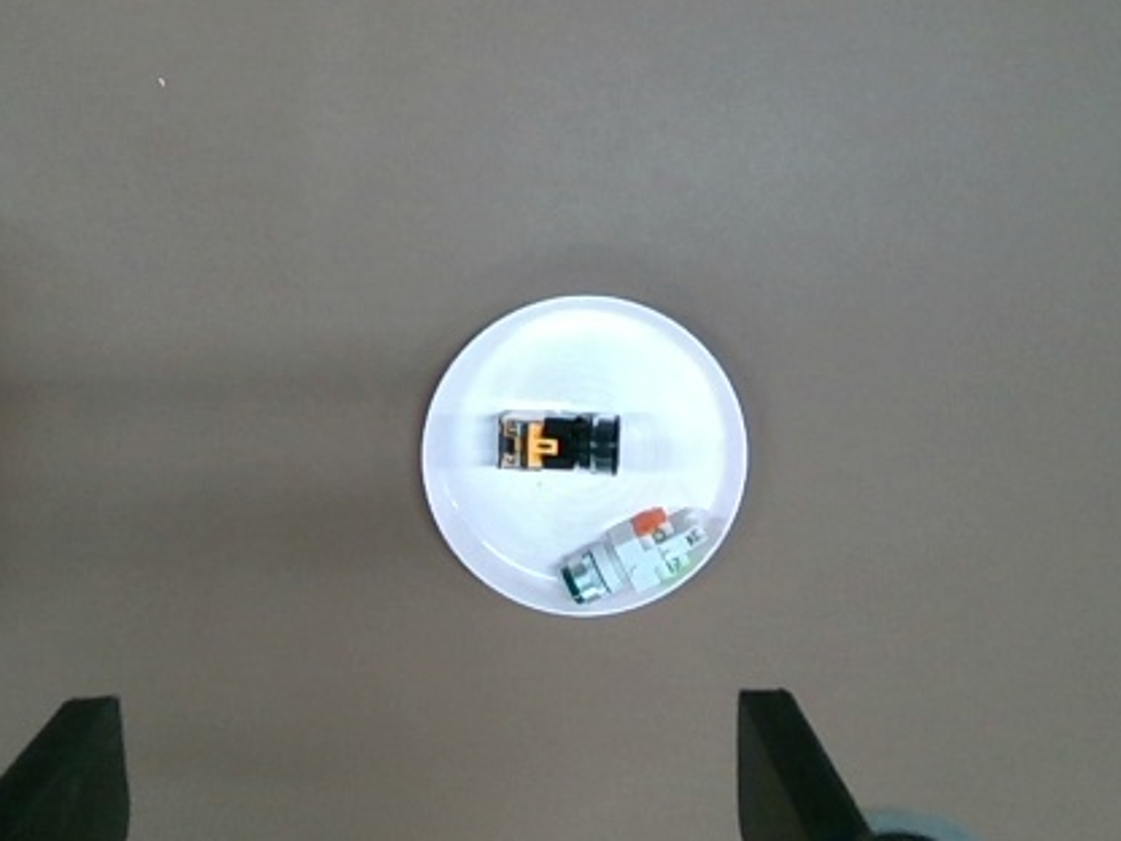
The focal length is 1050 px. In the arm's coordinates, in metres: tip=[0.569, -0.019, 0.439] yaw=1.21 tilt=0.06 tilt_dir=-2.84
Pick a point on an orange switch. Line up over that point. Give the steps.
Orange switch: at (561, 443)
Going straight down, the gripper lands at: (500, 382)
Error right in the picture ≈ 0.034 m
Error up in the picture ≈ -0.030 m
Picture right, in the arm's axes = (cos(yaw), sin(yaw)) = (cos(1.21), sin(1.21)) = (0.353, 0.936)
Picture up, in the arm's axes = (-sin(yaw), cos(yaw)) = (-0.936, 0.353)
Move = error right × picture right + error up × picture up = 0.034 × (0.353, 0.936) + (-0.030) × (-0.936, 0.353) = (0.040, 0.021) m
Goal = tip + move = (0.569, -0.019) + (0.040, 0.021) = (0.609, 0.002) m
Distance to move = √(0.040² + 0.021²) = 0.045 m
Lined up before the move (within 0.02 m)? 0.045 ≥ 0.02, so no
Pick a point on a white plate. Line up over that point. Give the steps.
White plate: at (470, 408)
Going straight down, the gripper lands at: (500, 382)
Error right in the picture ≈ -0.018 m
Error up in the picture ≈ -0.015 m
Picture right, in the arm's axes = (cos(yaw), sin(yaw)) = (cos(1.21), sin(1.21)) = (0.353, 0.936)
Picture up, in the arm's axes = (-sin(yaw), cos(yaw)) = (-0.936, 0.353)
Move = error right × picture right + error up × picture up = -0.018 × (0.353, 0.936) + (-0.015) × (-0.936, 0.353) = (0.008, -0.022) m
Goal = tip + move = (0.569, -0.019) + (0.008, -0.022) = (0.577, -0.041) m
Distance to move = √(0.008² + (-0.022)²) = 0.023 m
Lined up before the move (within 0.02 m)? 0.023 ≥ 0.02, so no
